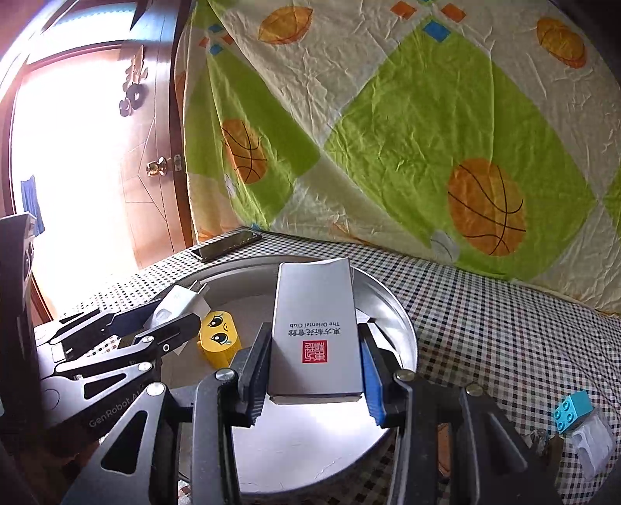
Question: How far is the spot at pixel column 117, row 281 from me, looking through this camera?
Answer: Depth: 0.38 m.

Question: I'd like the distance from the camera to the spot at pixel column 235, row 112.
Answer: Close to 0.45 m.

Question: Less than 0.8 m from the camera: is that where the spot at pixel column 462, row 272 is?
Answer: yes

Question: Is the spot at pixel column 221, row 275 in front of the spot at pixel column 410, row 225, as seen from the camera?
Answer: yes

Question: Compute the depth of the spot at pixel column 459, row 262 in camera coordinates.
Answer: 0.38 m, roughly.

Question: Is the spot at pixel column 406, row 346 nearer than 0.3 m to the camera or not?
Answer: yes

